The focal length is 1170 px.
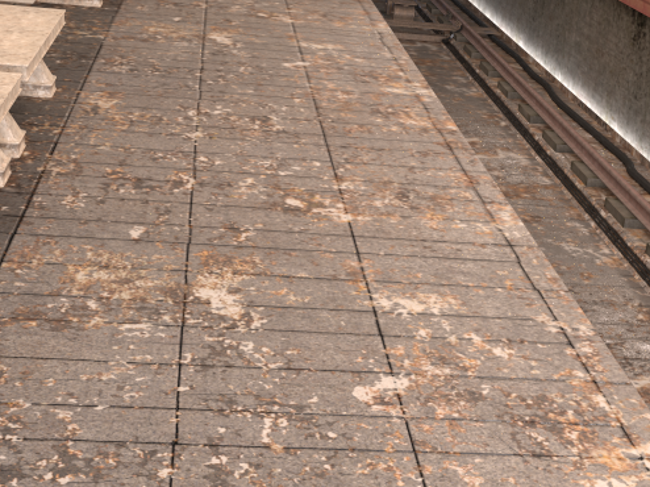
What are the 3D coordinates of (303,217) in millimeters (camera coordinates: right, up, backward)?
(-104, 125, -5654)

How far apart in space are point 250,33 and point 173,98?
2.33 metres

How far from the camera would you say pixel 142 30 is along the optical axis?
9.31m

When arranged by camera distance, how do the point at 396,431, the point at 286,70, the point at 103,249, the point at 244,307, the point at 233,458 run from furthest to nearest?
the point at 286,70 → the point at 103,249 → the point at 244,307 → the point at 396,431 → the point at 233,458

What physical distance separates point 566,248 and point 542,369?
15.3 ft

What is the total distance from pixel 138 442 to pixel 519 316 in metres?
1.82

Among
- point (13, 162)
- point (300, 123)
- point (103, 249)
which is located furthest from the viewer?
point (300, 123)

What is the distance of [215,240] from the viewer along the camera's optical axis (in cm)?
527

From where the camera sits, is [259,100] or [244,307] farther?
[259,100]

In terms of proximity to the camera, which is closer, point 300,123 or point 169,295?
point 169,295

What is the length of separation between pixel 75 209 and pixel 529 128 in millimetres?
7126

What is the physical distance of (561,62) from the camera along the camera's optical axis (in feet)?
45.0

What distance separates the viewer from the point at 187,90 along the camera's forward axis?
7.70m

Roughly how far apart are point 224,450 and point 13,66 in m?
2.96

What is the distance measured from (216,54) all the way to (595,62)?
533cm

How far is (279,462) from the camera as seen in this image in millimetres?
3618

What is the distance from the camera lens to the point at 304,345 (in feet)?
14.4

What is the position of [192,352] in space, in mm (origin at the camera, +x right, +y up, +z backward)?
(-474, -389, -4245)

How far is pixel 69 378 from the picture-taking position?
399 cm

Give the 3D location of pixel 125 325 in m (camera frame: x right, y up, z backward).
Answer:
(-0.74, -0.30, -4.39)

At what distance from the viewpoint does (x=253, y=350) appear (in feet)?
14.1

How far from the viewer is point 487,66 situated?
1390 cm

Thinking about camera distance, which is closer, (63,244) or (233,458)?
(233,458)
